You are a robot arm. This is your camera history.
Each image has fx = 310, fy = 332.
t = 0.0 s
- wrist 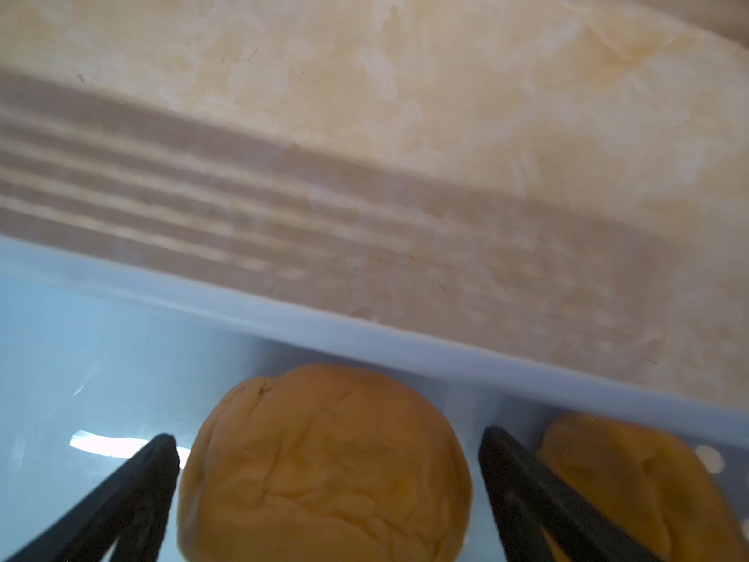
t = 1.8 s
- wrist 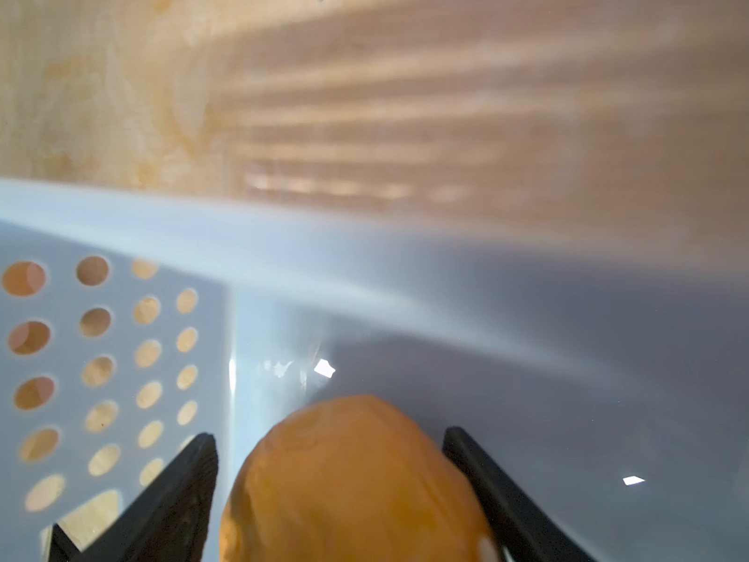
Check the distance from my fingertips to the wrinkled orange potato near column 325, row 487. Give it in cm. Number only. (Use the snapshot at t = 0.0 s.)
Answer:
1.4
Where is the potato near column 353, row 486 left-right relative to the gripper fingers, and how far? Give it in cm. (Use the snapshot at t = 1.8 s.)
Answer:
right: 0.5
